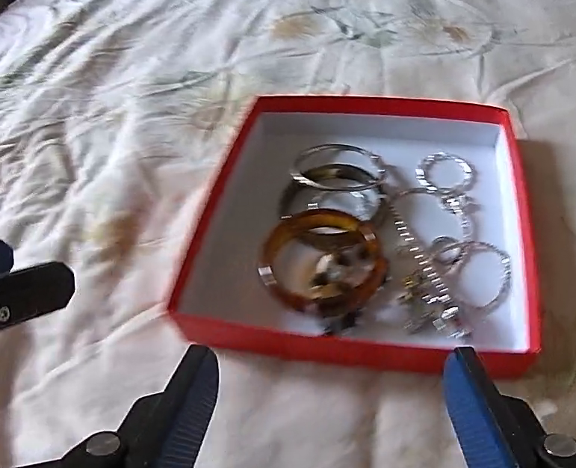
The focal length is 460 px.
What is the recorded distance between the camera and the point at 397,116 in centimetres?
34.8

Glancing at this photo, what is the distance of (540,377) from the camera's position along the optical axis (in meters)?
0.218

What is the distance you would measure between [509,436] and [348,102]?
0.311 metres

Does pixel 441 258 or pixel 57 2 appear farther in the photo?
pixel 57 2

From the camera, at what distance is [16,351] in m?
0.302

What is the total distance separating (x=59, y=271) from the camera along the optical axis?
0.161m

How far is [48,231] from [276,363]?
0.824 feet

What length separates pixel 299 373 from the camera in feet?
0.823

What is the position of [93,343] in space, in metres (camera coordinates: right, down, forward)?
(-0.137, 0.075, 0.295)

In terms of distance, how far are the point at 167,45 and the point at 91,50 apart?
0.376 feet

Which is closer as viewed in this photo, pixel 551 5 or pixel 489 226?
pixel 489 226

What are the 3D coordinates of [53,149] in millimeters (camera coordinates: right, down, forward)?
(-260, -91, 455)

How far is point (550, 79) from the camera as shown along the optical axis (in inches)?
14.98

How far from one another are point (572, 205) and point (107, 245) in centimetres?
35.0

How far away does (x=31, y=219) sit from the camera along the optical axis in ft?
1.281

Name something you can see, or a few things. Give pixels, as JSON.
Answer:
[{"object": "dark bangle", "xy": [332, 194]}, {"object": "amber bangle", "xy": [324, 273]}]

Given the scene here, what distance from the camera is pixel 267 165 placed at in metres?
0.360

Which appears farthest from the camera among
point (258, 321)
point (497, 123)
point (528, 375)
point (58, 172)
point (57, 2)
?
point (57, 2)
